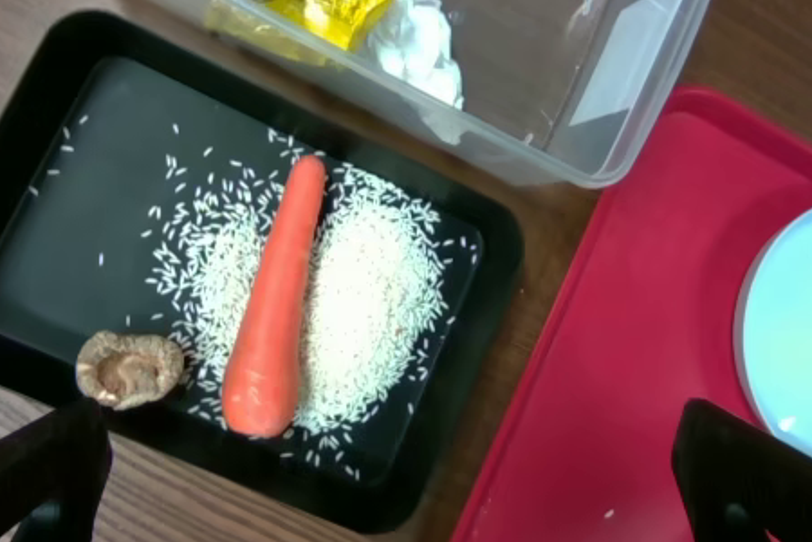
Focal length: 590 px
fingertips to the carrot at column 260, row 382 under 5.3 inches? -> no
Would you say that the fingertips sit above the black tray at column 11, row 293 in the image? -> No.
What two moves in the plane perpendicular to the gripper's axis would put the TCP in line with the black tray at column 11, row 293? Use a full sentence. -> To center the black tray at column 11, row 293 on the tool axis, the gripper moves 8.1 inches to the left and 3.9 inches down.
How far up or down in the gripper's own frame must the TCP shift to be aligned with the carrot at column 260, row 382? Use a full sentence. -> For the arm to point straight at the carrot at column 260, row 382, its up/down shift in the tool frame is 5.0 inches down.
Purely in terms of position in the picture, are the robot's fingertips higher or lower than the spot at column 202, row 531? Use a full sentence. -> The robot's fingertips are higher in the picture.
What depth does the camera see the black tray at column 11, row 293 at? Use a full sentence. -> From where the picture was taken, the black tray is about 12.3 inches away.
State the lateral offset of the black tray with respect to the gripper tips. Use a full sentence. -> The lateral shift required before the jaws line up with the black tray is 8.1 inches to the left.
